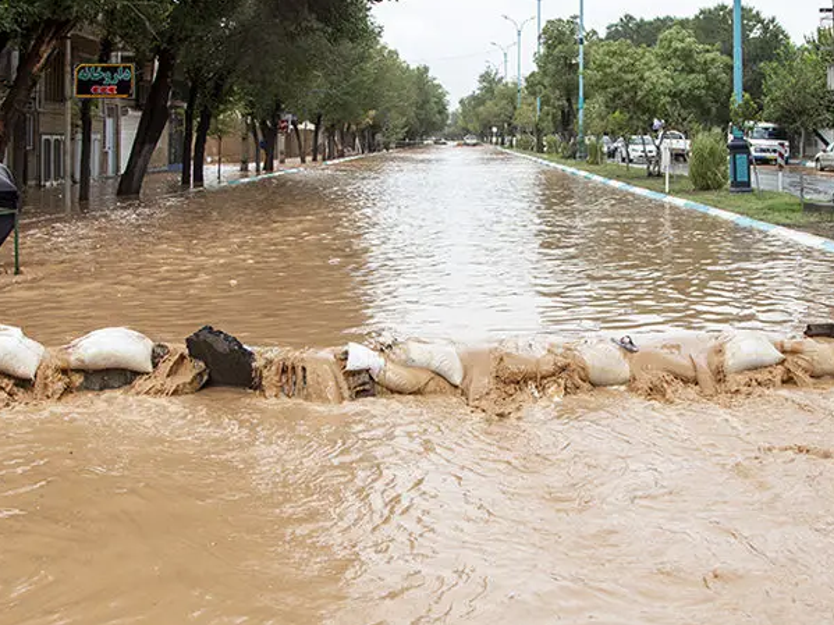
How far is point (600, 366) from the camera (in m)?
8.359
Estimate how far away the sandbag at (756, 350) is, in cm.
851.6
